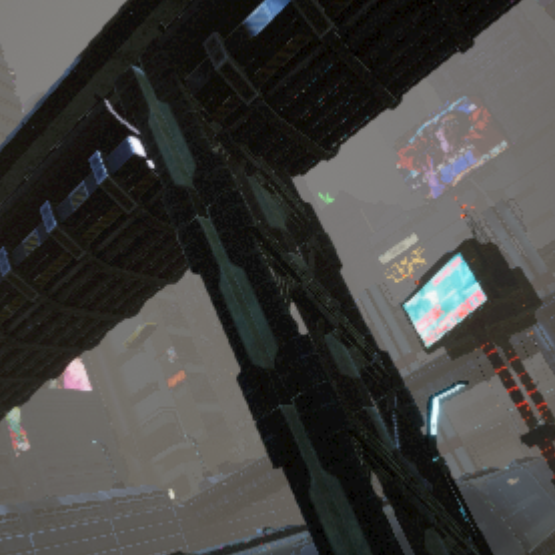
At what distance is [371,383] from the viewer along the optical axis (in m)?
10.1

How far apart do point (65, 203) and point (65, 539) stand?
99.8ft

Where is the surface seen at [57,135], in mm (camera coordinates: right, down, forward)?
(-3762, -2359, 11043)

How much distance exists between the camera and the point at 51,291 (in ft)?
37.7

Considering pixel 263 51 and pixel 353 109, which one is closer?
pixel 263 51

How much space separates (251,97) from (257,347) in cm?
367

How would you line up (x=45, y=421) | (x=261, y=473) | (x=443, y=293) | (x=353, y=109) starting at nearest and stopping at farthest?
(x=353, y=109), (x=443, y=293), (x=261, y=473), (x=45, y=421)

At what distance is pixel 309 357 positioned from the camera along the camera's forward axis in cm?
784

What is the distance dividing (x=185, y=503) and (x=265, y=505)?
9.27 metres

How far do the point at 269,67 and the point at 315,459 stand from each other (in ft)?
17.8

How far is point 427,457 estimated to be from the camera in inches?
372

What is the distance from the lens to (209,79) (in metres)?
9.52

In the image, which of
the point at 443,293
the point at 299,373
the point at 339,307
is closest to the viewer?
the point at 299,373

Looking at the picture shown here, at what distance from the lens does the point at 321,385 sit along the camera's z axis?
7.68 meters

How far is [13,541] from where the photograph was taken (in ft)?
106

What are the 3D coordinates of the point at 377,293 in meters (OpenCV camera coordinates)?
(9.97, 1.91, 65.45)

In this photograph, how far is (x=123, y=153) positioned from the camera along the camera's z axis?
33.6ft

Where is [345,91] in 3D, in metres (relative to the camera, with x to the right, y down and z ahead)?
(1.00, -2.75, 10.09)

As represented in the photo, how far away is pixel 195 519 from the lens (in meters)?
44.4

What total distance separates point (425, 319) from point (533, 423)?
3538 millimetres

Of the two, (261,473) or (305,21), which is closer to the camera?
(305,21)

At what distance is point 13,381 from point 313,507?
28.0ft

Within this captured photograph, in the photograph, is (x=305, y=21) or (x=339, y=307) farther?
(x=339, y=307)
